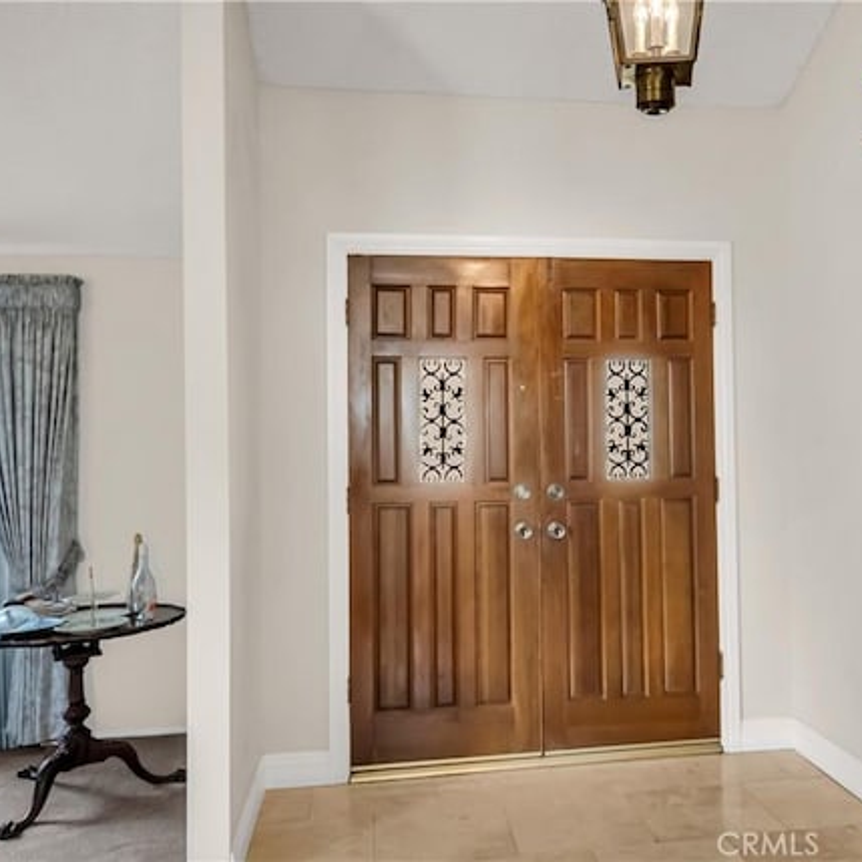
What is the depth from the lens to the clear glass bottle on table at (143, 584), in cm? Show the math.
Edge pixels: (141, 533), (141, 624)
True span parallel to the image plane ~ 33.2 cm
Span in the image = 624 - 533 = 91 px
Focal length ~ 870 px
Distance from the camera = focal length * true span / span in the image = 870 * 33.2 / 91 = 317.4 cm
